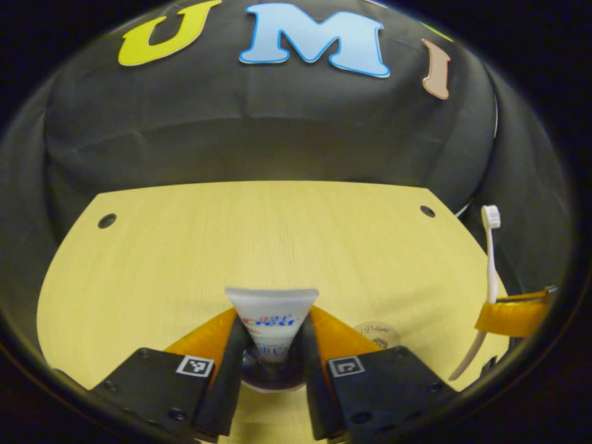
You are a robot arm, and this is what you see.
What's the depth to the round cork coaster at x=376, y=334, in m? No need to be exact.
0.24 m

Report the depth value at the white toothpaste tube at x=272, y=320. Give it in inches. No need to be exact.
4 in

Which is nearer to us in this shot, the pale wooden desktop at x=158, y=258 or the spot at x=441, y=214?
the pale wooden desktop at x=158, y=258

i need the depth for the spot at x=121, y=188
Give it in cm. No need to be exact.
49 cm

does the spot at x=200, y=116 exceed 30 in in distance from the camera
nope

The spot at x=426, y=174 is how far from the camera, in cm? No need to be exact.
66 cm

